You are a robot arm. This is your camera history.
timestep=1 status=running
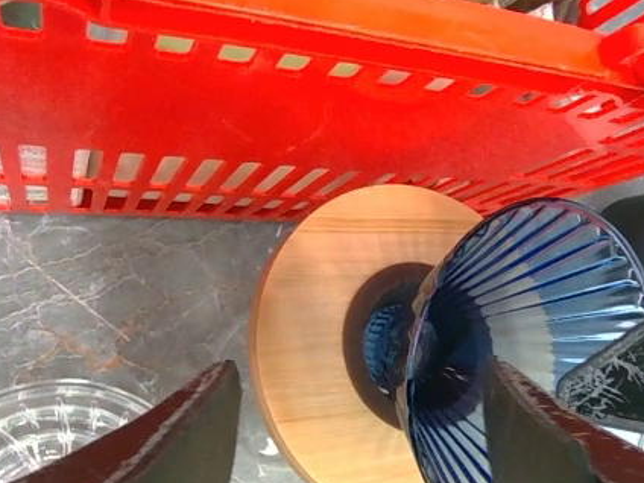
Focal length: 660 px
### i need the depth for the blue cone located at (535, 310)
Approx. 8.4 inches

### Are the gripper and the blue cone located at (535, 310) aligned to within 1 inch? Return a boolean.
False

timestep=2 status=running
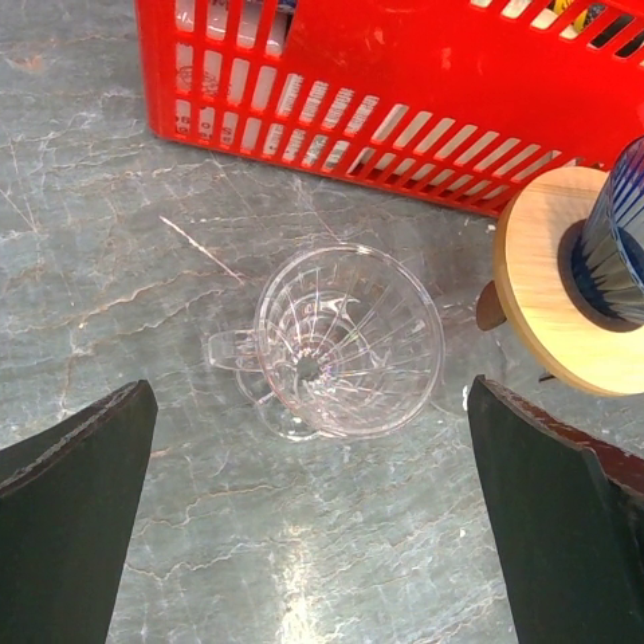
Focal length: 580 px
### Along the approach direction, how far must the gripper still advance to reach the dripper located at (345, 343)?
Approx. 5.6 inches

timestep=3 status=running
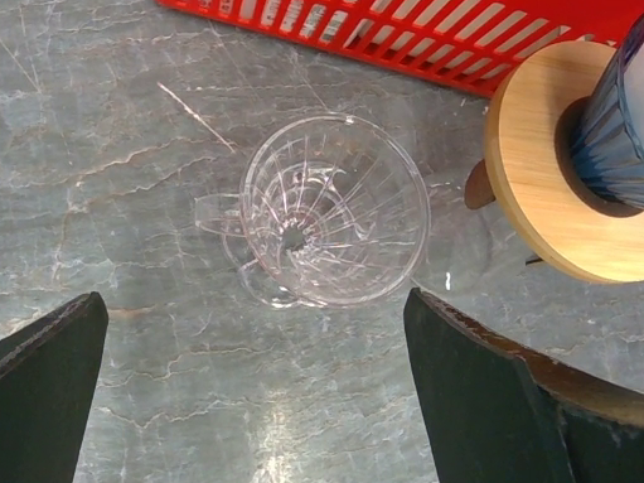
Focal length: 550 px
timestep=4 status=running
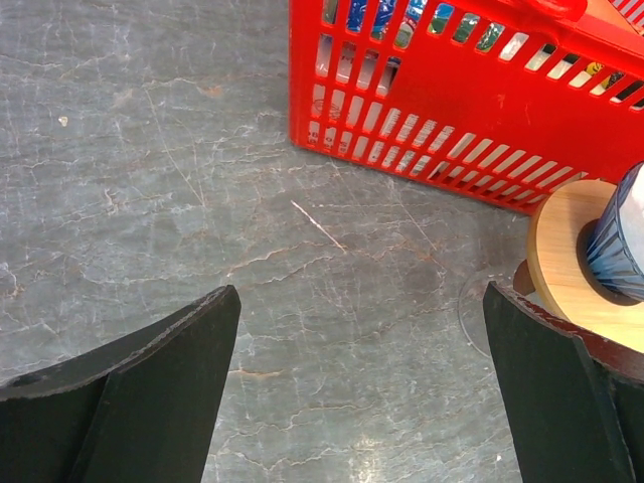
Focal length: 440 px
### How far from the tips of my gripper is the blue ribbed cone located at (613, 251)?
Approx. 6.6 inches

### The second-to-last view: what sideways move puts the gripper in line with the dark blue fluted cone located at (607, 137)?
Right by 5.4 inches

